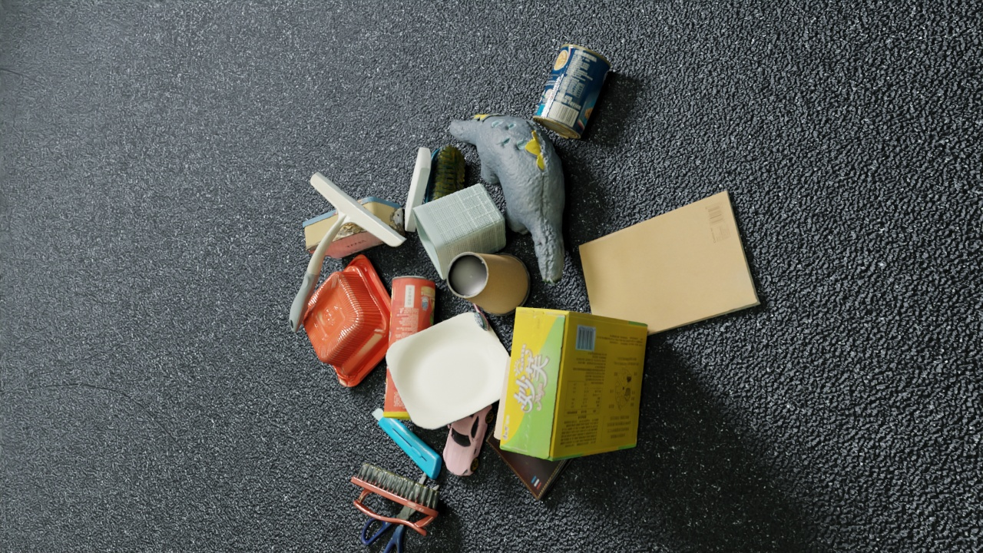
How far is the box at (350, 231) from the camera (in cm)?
119.8
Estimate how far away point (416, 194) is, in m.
1.107
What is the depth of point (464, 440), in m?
0.990
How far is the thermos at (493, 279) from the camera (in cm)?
98.1
